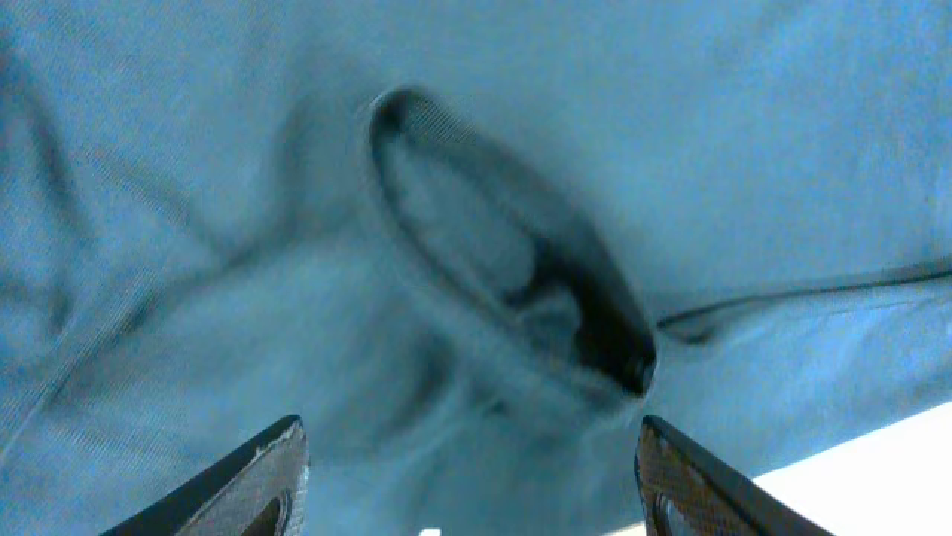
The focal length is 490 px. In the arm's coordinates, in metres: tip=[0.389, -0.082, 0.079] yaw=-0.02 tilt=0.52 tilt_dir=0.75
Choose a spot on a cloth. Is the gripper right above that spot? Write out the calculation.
Cloth: pixel (732, 125)
Where the gripper would land: (380, 335)
Error right in the image ≈ 0.176 m
Error up in the image ≈ 0.092 m
Image right, in the arm's axes = (cos(yaw), sin(yaw)) = (cos(-0.02), sin(-0.02)) = (1.000, -0.020)
Image up, in the arm's axes = (-sin(yaw), cos(yaw)) = (0.020, 1.000)
Move = error right × image right + error up × image up = 0.176 × (1.000, -0.020) + 0.092 × (0.020, 1.000) = (0.178, 0.088) m
New position = tip + move = (0.389, -0.082) + (0.178, 0.088) = (0.567, 0.006) m
Distance to move = √(0.178² + 0.088²) = 0.199 m
Lined up (within 0.02 m)? 0.199 ≥ 0.02, so no
